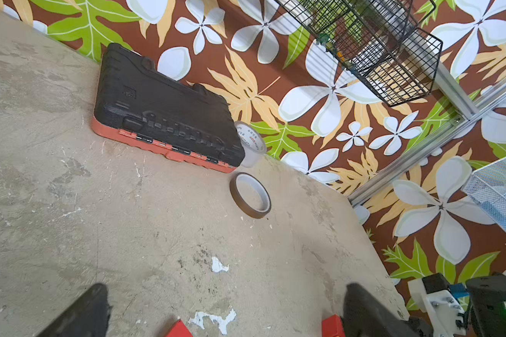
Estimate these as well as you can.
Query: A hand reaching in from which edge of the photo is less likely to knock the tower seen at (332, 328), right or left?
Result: Left
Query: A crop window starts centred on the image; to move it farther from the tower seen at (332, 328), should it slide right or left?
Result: Left
